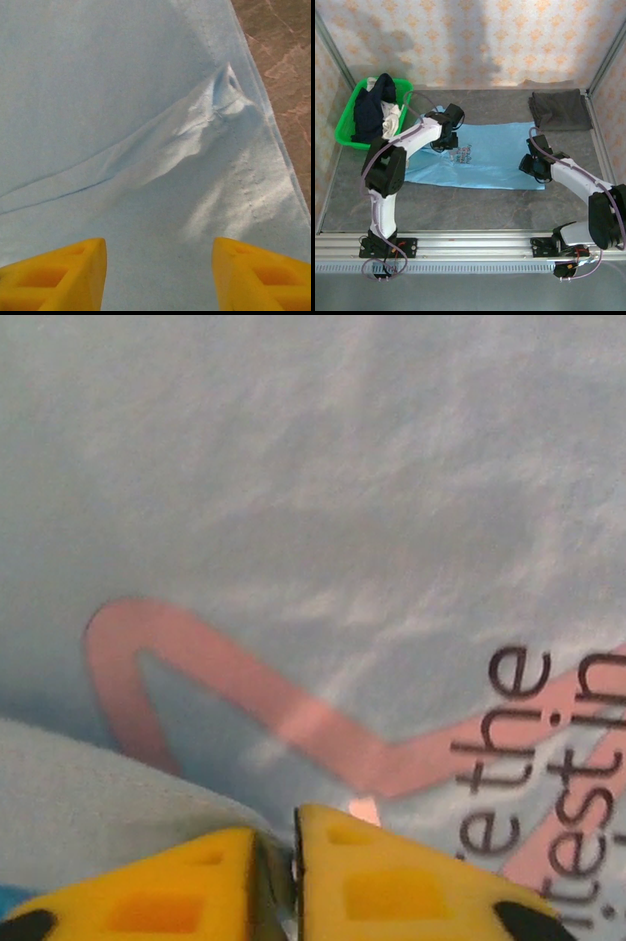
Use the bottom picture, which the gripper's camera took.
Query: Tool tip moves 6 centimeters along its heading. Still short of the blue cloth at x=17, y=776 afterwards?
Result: Nope
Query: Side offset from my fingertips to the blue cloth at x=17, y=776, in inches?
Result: Left: 2.2 inches
